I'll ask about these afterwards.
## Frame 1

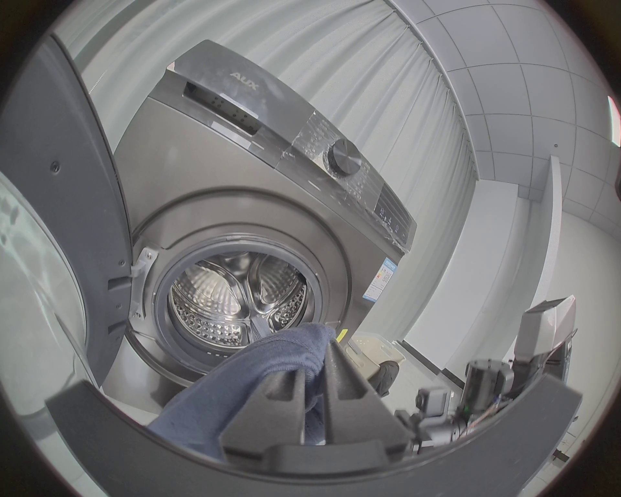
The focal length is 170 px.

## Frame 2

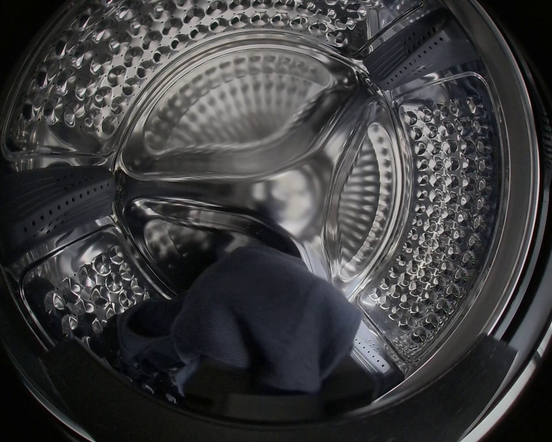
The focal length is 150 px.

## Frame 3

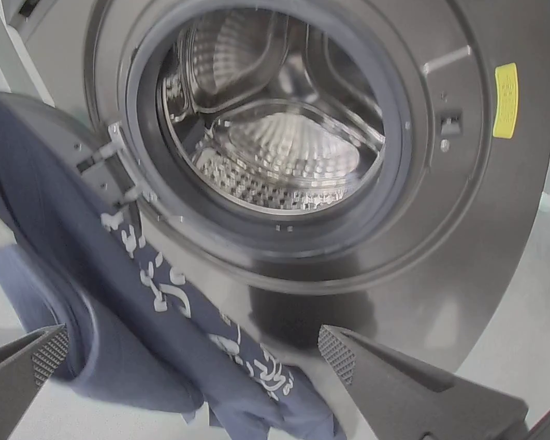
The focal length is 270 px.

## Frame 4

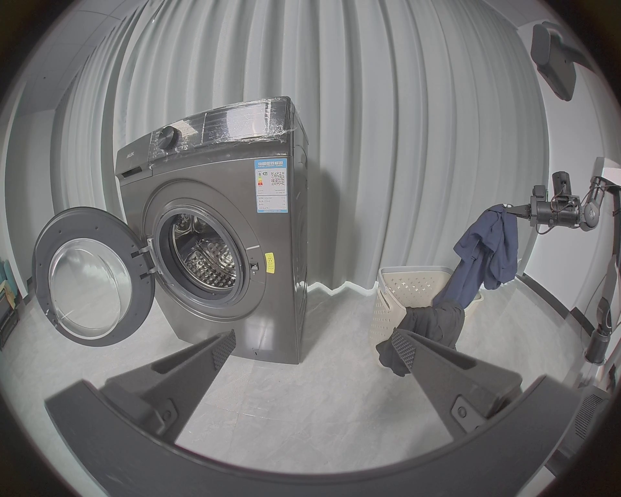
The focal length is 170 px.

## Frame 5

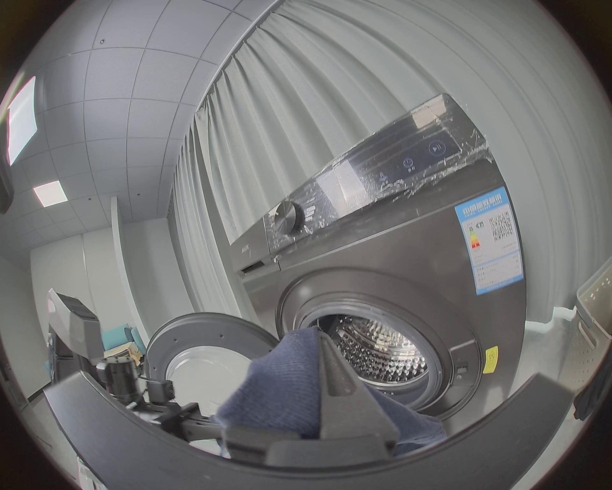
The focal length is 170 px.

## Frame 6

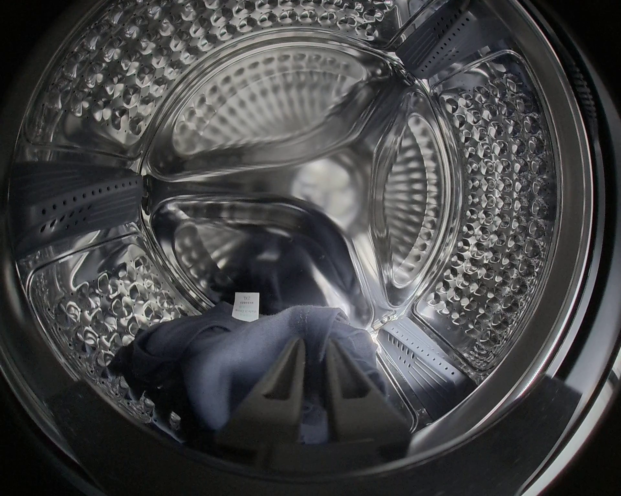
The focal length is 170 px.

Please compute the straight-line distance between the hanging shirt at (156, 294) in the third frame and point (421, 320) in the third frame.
Around 35.7 cm.

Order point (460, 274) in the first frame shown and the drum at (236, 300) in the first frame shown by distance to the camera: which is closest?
The drum at (236, 300) in the first frame shown is closest.

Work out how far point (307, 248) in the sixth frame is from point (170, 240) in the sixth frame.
Roughly 18.9 cm.

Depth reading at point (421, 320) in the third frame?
36.4 cm, roughly.

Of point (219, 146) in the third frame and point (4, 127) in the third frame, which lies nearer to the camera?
The closer one is point (4, 127) in the third frame.

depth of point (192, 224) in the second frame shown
Somewhere near 18.7 cm.

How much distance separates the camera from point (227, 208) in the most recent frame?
That's 19.1 cm.

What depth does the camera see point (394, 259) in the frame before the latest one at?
That's 20.2 cm.

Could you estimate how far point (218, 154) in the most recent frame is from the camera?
About 17.4 cm from the camera.

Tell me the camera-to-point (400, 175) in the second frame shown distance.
23.4 cm.

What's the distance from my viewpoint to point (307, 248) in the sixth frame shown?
Looks like 22.1 cm.

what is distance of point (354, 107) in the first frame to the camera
It's about 75.4 cm away.

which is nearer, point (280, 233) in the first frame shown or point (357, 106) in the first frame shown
Pretty sure it's point (280, 233) in the first frame shown.

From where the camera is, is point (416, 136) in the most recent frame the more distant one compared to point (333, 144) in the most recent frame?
yep

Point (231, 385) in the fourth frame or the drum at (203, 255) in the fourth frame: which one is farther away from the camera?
The more distant is the drum at (203, 255) in the fourth frame.

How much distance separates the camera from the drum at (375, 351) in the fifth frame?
The camera is 50.6 cm from the drum at (375, 351) in the fifth frame.

